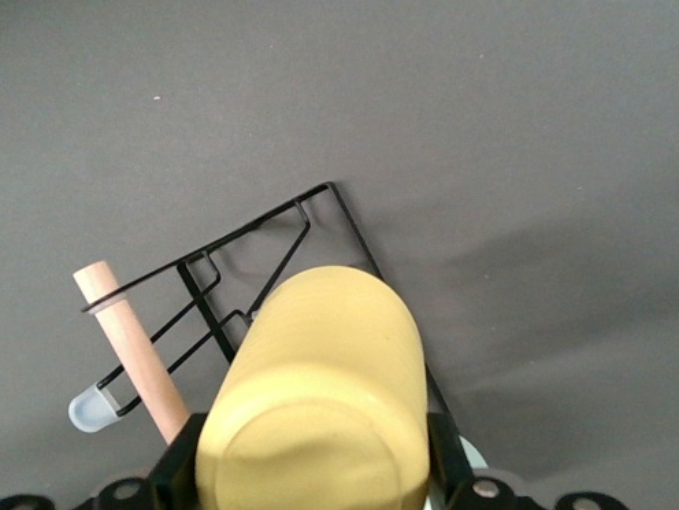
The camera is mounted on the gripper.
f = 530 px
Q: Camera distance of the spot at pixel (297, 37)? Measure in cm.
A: 34.5 cm
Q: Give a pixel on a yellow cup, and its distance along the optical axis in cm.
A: (321, 381), 12.3 cm
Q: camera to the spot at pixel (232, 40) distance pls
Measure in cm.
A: 35.4 cm
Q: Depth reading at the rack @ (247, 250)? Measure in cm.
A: 38.4 cm
